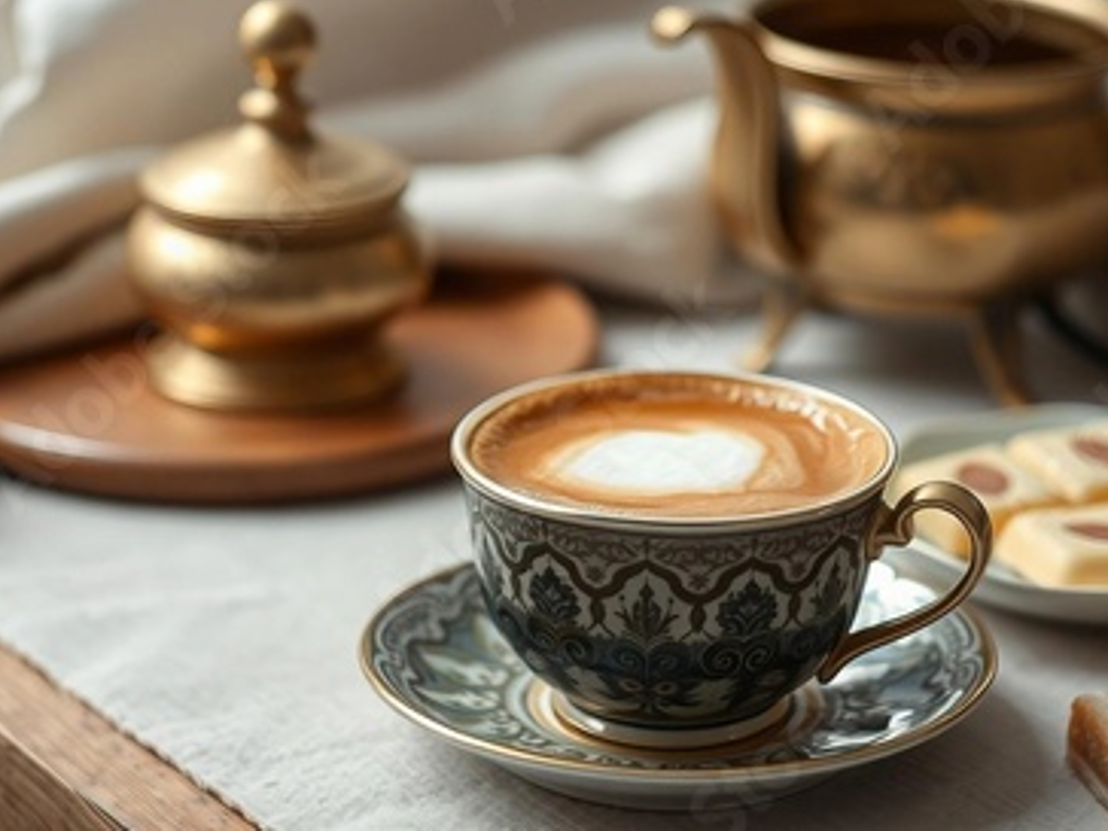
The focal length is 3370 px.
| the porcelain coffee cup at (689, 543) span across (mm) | 123 |
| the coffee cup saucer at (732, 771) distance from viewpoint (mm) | 782 |
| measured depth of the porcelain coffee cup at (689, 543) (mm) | 778 |
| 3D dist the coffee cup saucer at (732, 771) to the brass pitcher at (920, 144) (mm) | 281 |
